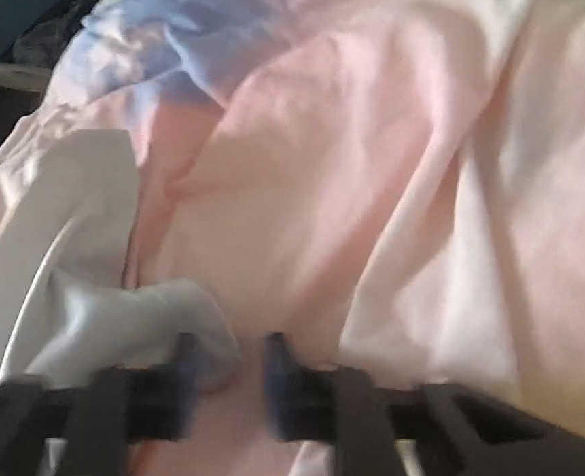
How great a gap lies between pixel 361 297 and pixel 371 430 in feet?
0.286

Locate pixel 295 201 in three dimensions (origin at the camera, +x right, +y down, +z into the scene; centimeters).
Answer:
(0.1, -1.4, 20.2)

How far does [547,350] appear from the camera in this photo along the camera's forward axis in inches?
4.55

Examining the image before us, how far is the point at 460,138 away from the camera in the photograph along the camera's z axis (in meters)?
0.176

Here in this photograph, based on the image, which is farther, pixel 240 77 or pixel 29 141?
pixel 29 141

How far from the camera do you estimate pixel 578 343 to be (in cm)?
11.3

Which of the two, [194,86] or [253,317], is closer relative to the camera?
[253,317]

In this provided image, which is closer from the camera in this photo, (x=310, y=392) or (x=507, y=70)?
(x=310, y=392)

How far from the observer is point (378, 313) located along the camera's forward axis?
152mm

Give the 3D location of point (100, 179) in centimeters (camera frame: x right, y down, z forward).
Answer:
(-8.7, -2.7, 22.0)

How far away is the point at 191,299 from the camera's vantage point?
139mm

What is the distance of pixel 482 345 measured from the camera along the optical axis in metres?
0.124

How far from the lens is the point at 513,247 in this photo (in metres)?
0.140

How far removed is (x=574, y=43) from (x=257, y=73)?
16.6 cm

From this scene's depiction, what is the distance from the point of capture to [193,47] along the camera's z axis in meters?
0.301

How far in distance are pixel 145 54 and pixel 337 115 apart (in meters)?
0.164

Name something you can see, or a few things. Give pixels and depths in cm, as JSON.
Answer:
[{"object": "loose sleeve", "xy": [134, 324], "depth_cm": 13.8}]

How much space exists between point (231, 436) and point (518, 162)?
128mm
